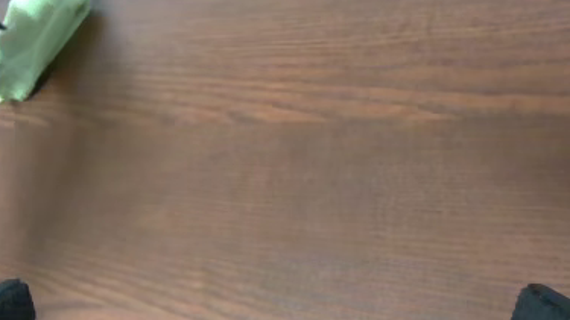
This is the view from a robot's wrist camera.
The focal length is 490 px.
From the look of it, the spot at <350, 49> is 446mm from the camera.
From the lens, the spot at <193, 237> is about 420mm away.
From the viewpoint of this photo, the spot at <370, 258> is 356mm away.
The distance between the lens and the spot at <414, 200> is 363mm.
Relative to the camera, the spot at <294, 141> sits at a depth of 426mm.
Between the spot at <222, 69> and the spot at <324, 222>, the lens is nearest to the spot at <324, 222>.
From the spot at <193, 237> to the spot at <294, 141> it is 118mm.
